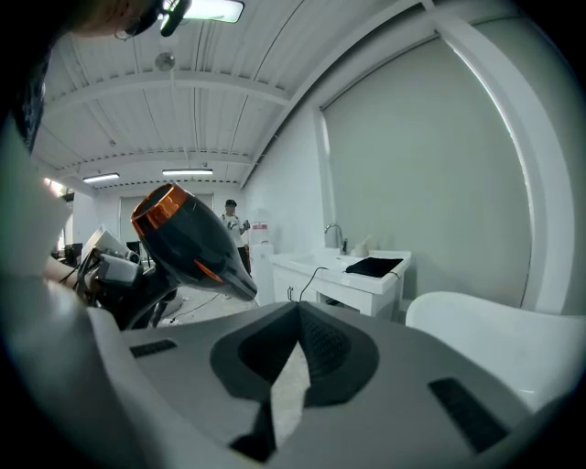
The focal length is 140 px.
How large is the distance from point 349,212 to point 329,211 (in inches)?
8.29

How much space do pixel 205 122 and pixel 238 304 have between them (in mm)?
3006

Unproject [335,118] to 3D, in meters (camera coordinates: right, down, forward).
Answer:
(0.443, -1.302, 1.283)

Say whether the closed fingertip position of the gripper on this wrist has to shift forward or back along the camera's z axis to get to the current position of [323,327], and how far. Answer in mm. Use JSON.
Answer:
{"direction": "back", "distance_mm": 32}

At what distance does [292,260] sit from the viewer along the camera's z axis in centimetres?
115.6

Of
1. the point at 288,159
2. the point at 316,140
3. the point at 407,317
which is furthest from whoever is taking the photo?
the point at 288,159

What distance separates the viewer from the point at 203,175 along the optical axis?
374.1cm

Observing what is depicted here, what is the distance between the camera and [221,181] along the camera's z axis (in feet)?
14.589

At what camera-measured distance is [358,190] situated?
1.161 m

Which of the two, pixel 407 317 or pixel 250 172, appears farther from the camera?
pixel 250 172

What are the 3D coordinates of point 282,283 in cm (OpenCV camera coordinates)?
(-12.1, 43.3, 113.2)

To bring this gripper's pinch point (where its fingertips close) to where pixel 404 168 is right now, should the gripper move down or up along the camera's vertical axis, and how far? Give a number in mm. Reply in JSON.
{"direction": "up", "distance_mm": 525}

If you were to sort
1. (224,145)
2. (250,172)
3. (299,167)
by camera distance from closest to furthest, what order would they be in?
(299,167) → (224,145) → (250,172)

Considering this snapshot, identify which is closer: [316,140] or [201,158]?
[316,140]

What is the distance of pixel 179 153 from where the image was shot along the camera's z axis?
226.6cm

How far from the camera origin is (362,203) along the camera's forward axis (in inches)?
44.85

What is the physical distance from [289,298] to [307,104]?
89.23 inches

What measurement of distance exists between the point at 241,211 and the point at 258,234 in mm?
3378

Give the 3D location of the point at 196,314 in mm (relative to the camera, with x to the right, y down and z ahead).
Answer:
(-1346, 1101, 1454)

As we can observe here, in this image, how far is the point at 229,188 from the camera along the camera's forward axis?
15.056 ft

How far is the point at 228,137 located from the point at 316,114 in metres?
1.890

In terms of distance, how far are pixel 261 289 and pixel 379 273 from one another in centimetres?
155.5

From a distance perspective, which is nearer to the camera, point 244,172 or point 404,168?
point 404,168

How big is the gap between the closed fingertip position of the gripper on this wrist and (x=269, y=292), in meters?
1.873

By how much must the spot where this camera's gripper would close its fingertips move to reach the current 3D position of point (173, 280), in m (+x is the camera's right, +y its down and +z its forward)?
(-0.116, -0.005, 0.000)

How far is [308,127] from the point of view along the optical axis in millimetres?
1475

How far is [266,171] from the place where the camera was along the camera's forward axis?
2.718 meters
